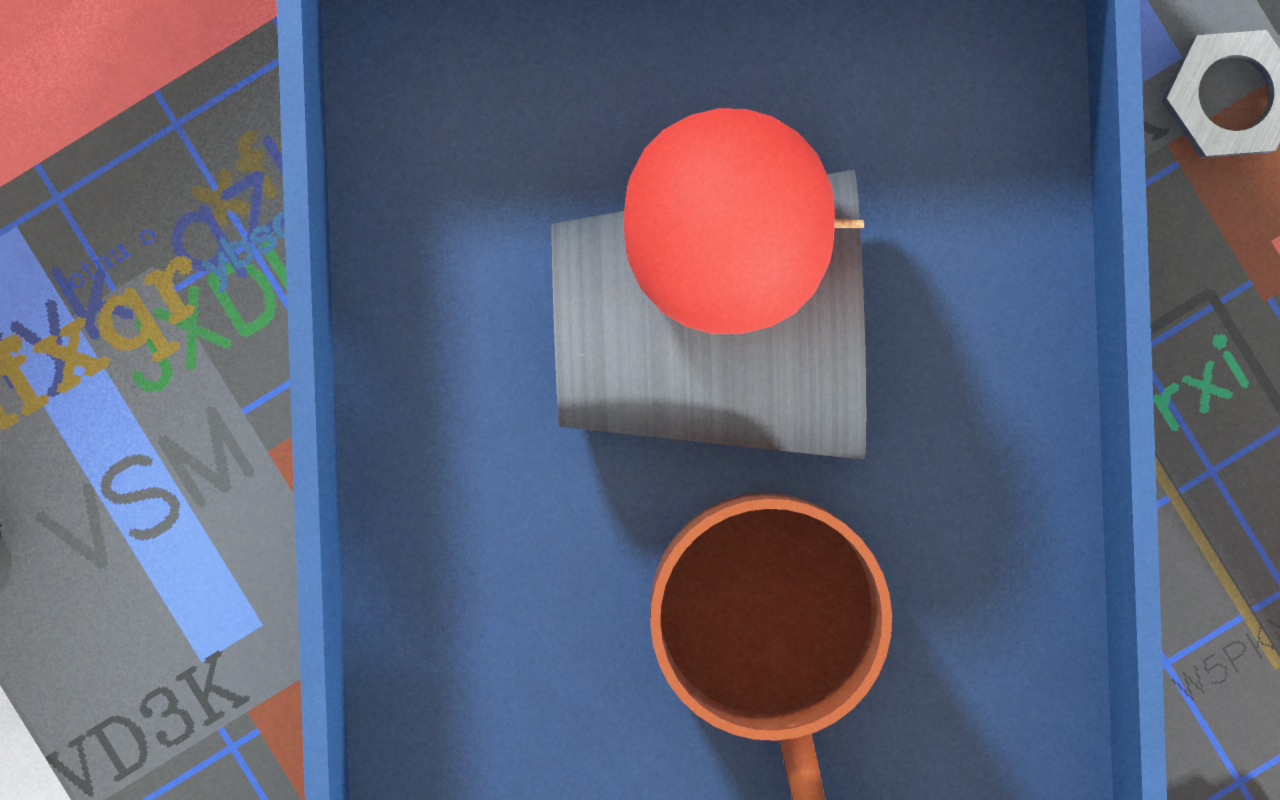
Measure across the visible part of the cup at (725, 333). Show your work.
Real size ≈ 9.6 cm
Endpoints: (554, 321), (864, 344)
Apparent size = sqrt((864 - 554)^2 + (344 - 321)^2) = 311 px
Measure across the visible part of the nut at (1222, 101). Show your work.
Real size ≈ 3.8 cm
Endpoints: (1217, 34), (1227, 155)
Apparent size = sqrt((1227 - 1217)^2 + (155 - 34)^2) = 121 px
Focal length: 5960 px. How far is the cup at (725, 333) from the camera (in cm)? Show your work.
Depth = focal length * real size / apparent size = 5960 * 9.6 / 311 = 184.0 cm
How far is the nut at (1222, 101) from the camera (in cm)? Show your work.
Depth = focal length * real size / apparent size = 5960 * 3.8 / 121 = 187.2 cm
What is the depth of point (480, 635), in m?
1.917
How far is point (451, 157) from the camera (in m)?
1.916
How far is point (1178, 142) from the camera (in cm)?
191.8
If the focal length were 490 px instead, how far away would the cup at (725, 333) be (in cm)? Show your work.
Depth = focal length * real size / apparent size = 490 * 9.6 / 311 = 15.1 cm
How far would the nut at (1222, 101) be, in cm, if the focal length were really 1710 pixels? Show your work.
Depth = focal length * real size / apparent size = 1710 * 3.8 / 121 = 53.7 cm
